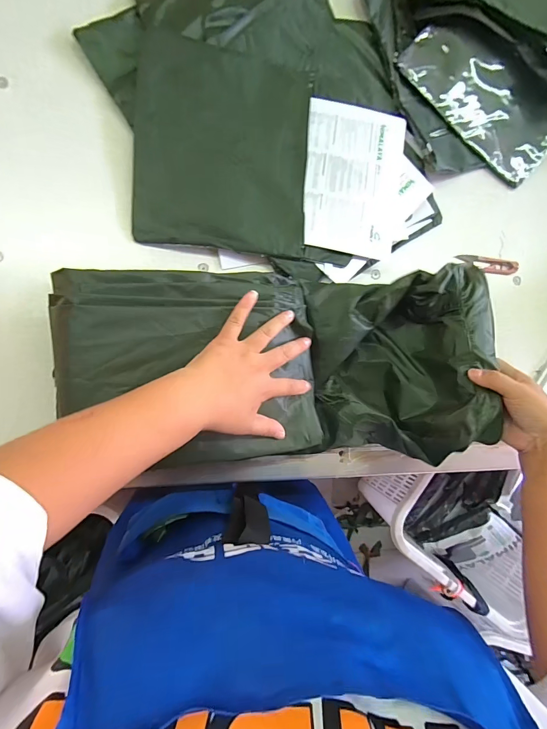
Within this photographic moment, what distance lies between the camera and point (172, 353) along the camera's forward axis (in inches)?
14.03

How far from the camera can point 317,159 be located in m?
0.47

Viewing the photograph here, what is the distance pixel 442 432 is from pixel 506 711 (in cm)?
27.2

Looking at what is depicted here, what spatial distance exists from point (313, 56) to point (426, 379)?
47.5 centimetres

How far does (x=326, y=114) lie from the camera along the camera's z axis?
0.47 metres

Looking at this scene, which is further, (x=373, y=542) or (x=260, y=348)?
(x=373, y=542)

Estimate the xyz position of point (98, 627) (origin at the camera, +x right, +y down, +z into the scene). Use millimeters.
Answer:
(-91, 137, 178)

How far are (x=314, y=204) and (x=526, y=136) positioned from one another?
0.37 m

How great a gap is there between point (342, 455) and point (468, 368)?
7.81 inches

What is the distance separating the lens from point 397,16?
0.51 m

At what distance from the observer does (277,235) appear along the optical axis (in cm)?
45.0

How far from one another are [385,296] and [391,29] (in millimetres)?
413

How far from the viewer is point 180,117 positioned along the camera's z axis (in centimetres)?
44.1

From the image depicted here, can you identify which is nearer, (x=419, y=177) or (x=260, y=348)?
(x=260, y=348)

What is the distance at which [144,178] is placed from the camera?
436 millimetres

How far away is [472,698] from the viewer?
0.527ft

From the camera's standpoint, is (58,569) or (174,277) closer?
(174,277)

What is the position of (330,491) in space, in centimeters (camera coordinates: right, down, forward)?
(22.8, 51.0, 136.9)

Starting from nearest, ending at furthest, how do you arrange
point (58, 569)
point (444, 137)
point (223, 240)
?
point (223, 240)
point (444, 137)
point (58, 569)

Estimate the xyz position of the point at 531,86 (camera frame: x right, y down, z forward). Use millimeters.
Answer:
(385, -416, 511)

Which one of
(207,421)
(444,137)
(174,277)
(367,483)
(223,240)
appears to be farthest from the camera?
(367,483)

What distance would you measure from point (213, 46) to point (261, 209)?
23.4 cm

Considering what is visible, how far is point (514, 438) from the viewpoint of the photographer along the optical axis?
1.311 ft
